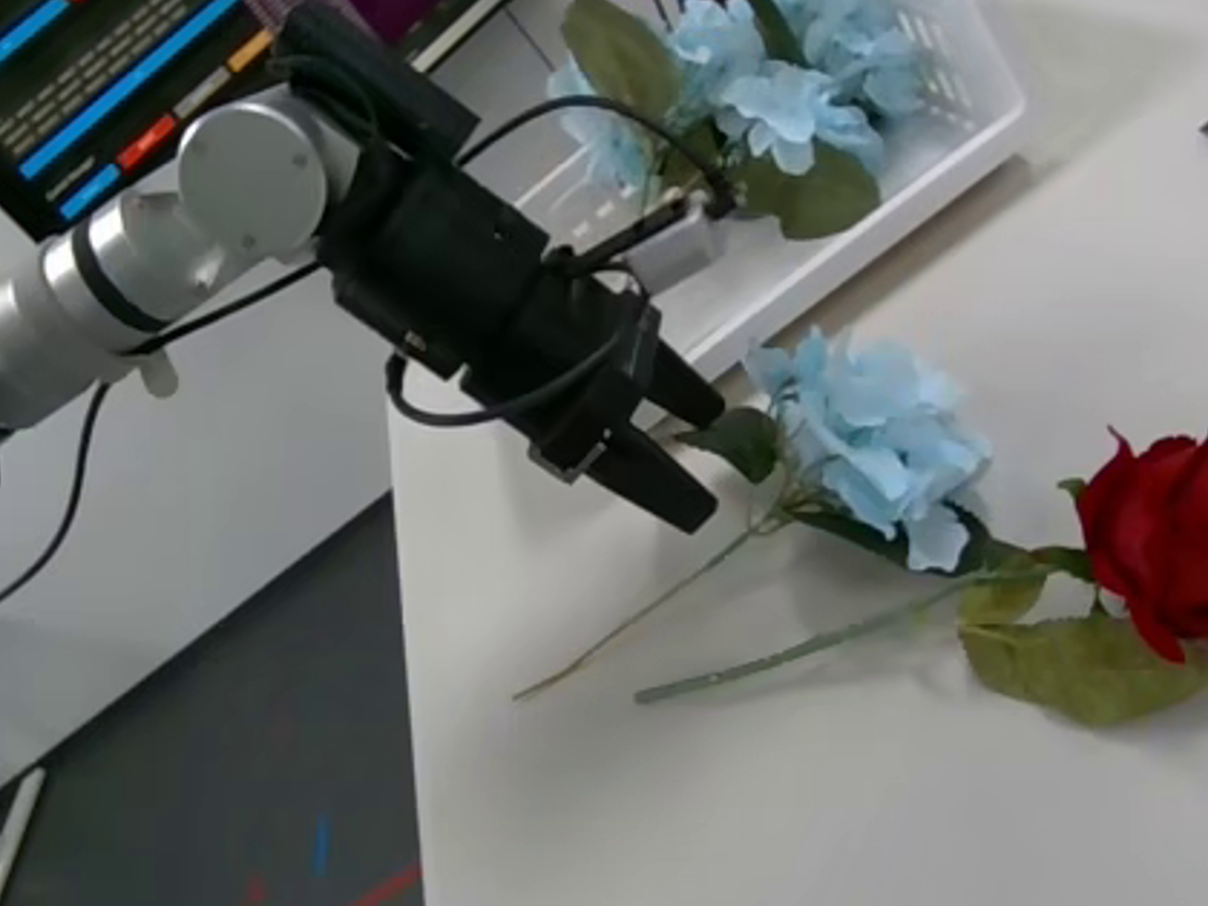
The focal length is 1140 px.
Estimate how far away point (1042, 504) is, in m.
0.500
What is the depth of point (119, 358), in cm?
54.8
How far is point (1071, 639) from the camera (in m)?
0.429
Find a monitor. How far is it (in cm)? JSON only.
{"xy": [79, 33], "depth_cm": 182.9}
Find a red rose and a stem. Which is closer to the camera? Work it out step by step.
Red rose: pixel (1166, 533), depth ≈ 37.1 cm
Stem: pixel (769, 527), depth ≈ 59.7 cm
Depths: 37.1 < 59.7
Closer: red rose
